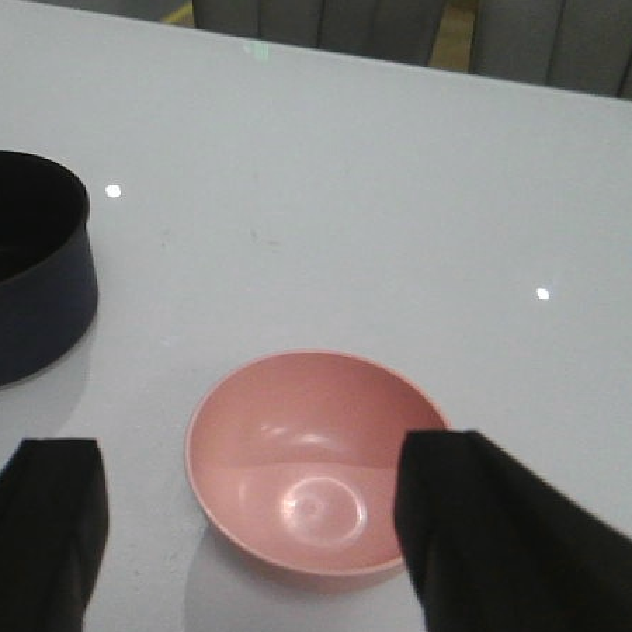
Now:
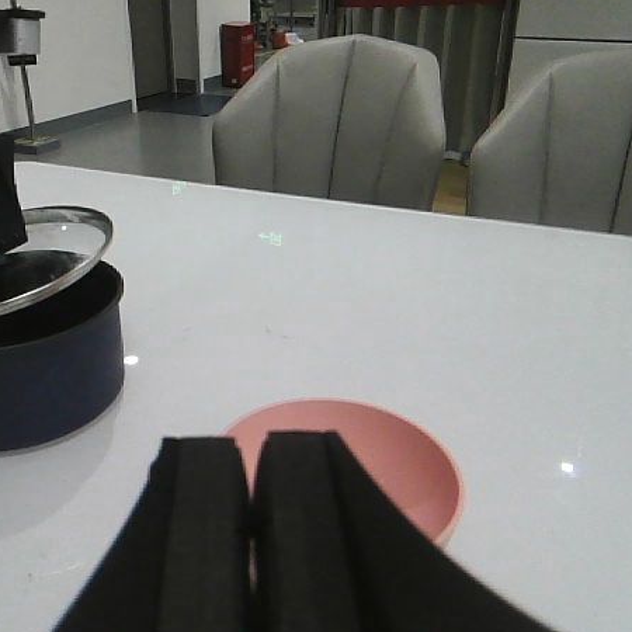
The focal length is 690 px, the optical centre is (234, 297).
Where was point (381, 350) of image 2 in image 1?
[374, 256]
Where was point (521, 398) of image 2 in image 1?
[520, 315]
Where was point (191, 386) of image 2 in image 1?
[171, 307]
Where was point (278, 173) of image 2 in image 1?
[264, 10]
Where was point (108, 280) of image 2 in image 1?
[72, 197]
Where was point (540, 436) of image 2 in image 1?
[536, 363]
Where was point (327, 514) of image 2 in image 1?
on the gripper
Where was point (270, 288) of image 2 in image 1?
[255, 176]
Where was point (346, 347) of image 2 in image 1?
[336, 253]
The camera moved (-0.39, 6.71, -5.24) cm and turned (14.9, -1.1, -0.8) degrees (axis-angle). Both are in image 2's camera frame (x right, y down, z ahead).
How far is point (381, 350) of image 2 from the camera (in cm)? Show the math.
In image 1: (374, 256)
Lens distortion: small
Without the rotation = (374, 256) rotated by (-14.9, 1.1, 0.8) degrees = (390, 440)
Disparity in y = 440 - 350 = 90 px
Pixels from centre = 440 - 297 = 143 px
Depth = (focal length * move down - pixels from centre * move ahead) / disparity = (690 * 6.71 - 143 * (-5.24)) / 90 = (4629.9 - (-749.32)) / 90 = 5379.22 / 90 = 59.8 cm
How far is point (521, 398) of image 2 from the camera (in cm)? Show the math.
In image 1: (520, 315)
Lens distortion: small
Without the rotation = (520, 315) rotated by (-14.9, 1.1, 0.8) degrees = (547, 505)
Disparity in y = 505 - 398 = 107 px
Pixels from centre = 505 - 297 = 208 px
Depth = (focal length * move down - pixels from centre * move ahead) / disparity = (690 * 6.71 - 208 * (-5.24)) / 107 = (4629.9 - (-1089.92)) / 107 = 5719.82 / 107 = 53.5 cm
